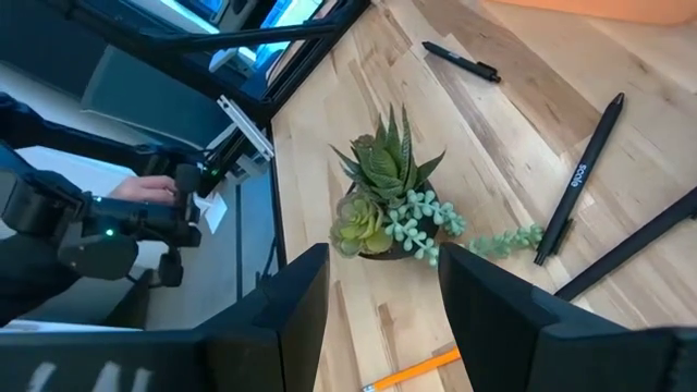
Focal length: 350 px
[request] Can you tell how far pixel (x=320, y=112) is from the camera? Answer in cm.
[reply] around 59.5cm
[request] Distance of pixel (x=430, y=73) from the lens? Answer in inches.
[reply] around 17.1in
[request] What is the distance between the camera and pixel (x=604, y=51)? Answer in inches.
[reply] around 11.4in
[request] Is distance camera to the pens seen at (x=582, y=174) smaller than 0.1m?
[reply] no
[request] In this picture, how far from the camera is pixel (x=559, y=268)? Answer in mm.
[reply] around 261mm
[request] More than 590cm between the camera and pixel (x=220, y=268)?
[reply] no
